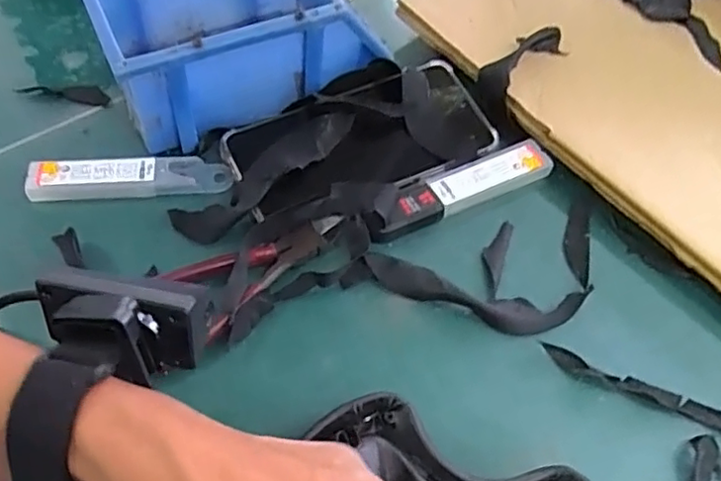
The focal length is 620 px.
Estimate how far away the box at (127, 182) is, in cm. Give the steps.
Edges: (23, 185), (232, 174)
Actual size ≈ 13.3 cm
Size in pixels = sqrt((232 - 23)^2 + (185 - 174)^2) = 209 px
Depth = focal length * actual size / size in pixels = 620 * 13.3 / 209 = 39.5 cm
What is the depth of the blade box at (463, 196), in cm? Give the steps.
Edges: (375, 232), (552, 160)
Actual size ≈ 11.9 cm
Size in pixels = sqrt((552 - 375)^2 + (232 - 160)^2) = 191 px
Depth = focal length * actual size / size in pixels = 620 * 11.9 / 191 = 38.6 cm
